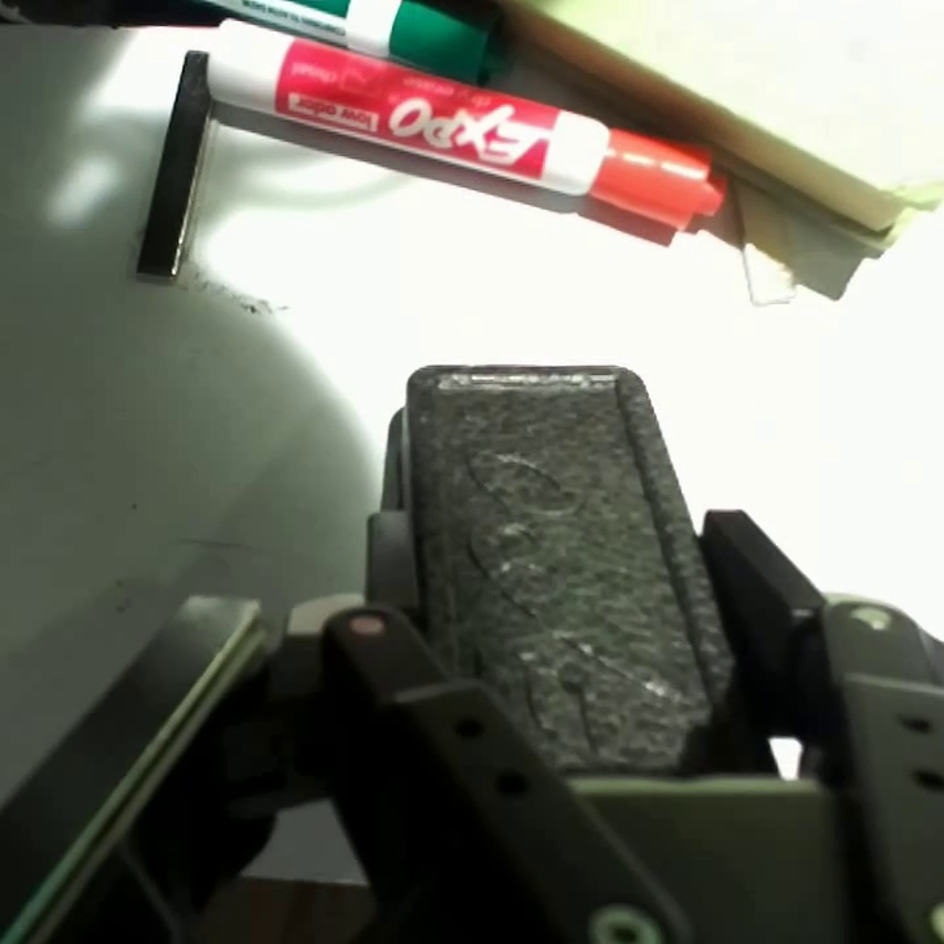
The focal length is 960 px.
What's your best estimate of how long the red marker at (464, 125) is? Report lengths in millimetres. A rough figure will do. 120 mm
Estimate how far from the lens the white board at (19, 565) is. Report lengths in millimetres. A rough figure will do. 228 mm
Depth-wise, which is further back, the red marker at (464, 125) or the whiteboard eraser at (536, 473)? the red marker
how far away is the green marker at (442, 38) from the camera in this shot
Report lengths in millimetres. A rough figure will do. 214 mm
